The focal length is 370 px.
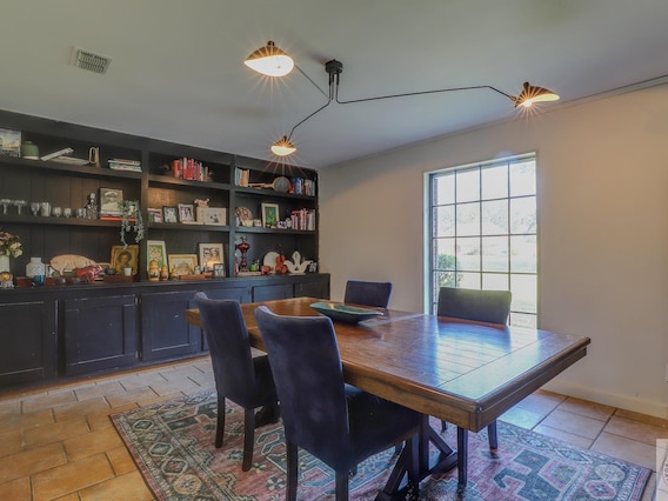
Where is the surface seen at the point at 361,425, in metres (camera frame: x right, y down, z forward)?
(0.11, 0.70, 1.48)

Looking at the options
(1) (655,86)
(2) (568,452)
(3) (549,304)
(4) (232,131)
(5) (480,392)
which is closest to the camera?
(5) (480,392)

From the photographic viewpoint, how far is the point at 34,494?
184 cm

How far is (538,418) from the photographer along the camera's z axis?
8.33 feet

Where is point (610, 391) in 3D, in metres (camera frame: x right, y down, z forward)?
(2.08, 1.06, 2.68)

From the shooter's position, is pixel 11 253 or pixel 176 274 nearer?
pixel 11 253

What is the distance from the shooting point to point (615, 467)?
6.27 ft

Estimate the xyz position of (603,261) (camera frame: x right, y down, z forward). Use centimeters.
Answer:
(206, 9, 273)

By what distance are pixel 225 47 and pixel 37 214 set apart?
8.50ft

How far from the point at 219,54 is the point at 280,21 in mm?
521

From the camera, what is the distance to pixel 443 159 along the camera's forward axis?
3.74 metres

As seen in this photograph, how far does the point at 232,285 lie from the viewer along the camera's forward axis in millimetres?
4225

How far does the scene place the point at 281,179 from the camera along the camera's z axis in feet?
15.9

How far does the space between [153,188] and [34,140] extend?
107 cm

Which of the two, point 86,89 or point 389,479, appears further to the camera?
point 86,89

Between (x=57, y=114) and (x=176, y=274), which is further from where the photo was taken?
(x=176, y=274)

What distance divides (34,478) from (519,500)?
95.6 inches

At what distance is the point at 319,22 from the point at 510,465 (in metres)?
2.56

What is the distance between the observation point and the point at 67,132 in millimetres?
3464

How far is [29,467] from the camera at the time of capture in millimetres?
2074

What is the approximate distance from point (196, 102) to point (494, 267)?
2.97 meters

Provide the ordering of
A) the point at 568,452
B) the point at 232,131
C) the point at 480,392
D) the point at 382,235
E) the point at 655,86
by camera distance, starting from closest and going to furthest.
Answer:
the point at 480,392 → the point at 568,452 → the point at 655,86 → the point at 232,131 → the point at 382,235

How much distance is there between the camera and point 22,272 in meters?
3.50
